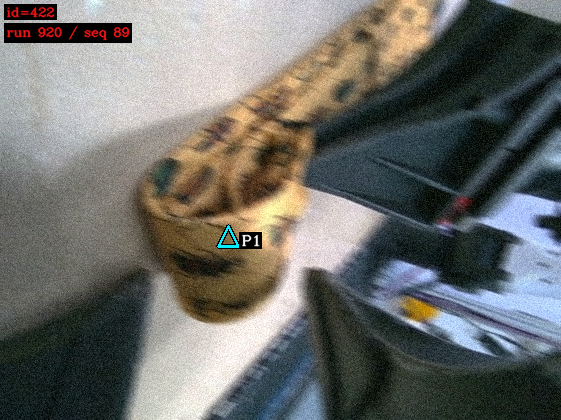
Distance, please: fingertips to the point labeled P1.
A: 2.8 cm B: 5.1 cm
A
